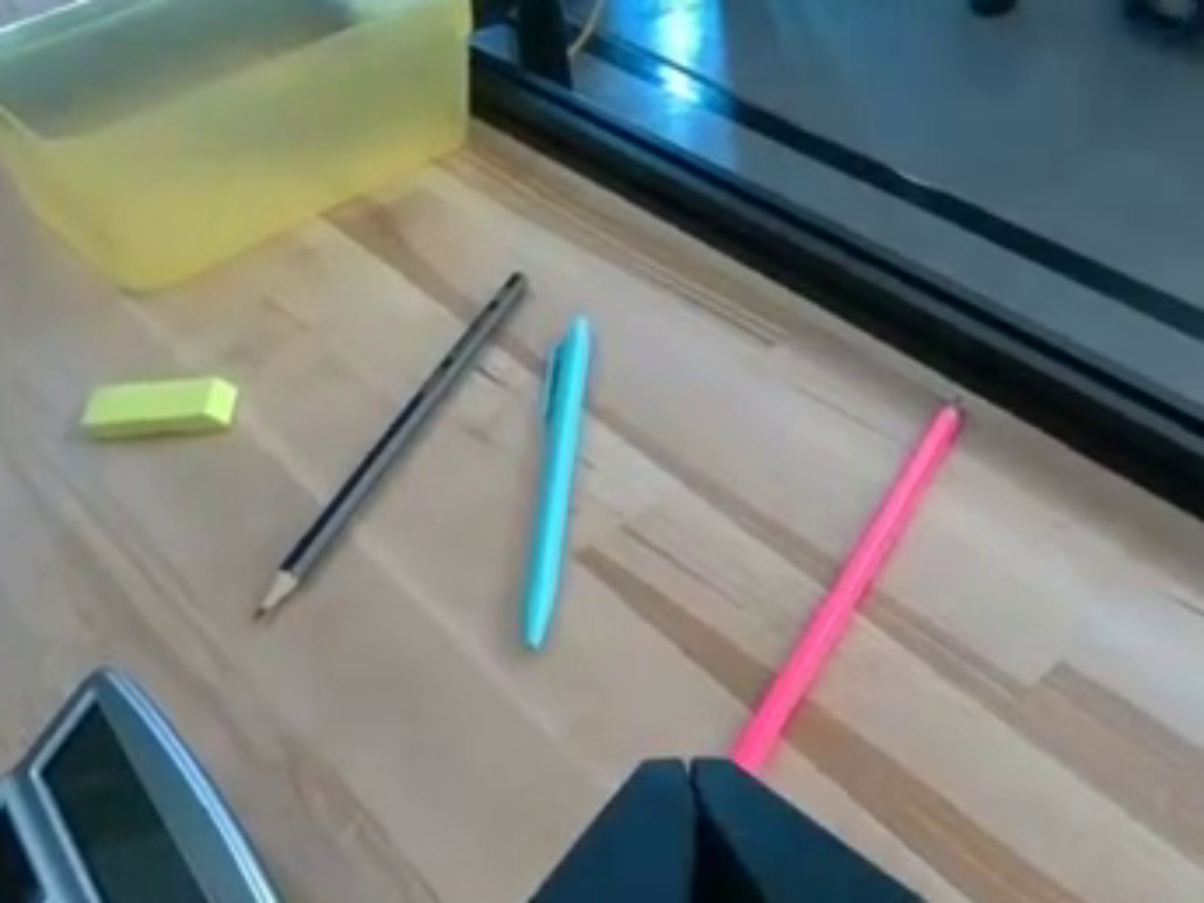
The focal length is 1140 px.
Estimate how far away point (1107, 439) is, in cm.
33.8
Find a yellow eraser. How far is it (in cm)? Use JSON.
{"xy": [134, 411], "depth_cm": 38.0}
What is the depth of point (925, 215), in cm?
205.0
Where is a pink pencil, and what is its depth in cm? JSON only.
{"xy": [834, 614], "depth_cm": 30.6}
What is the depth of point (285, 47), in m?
0.528
